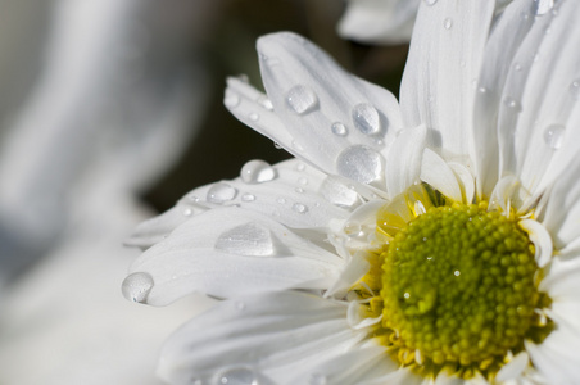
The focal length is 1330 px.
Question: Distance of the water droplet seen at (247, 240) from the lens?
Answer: 9.6 centimetres

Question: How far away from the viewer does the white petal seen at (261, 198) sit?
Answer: 10.1 centimetres

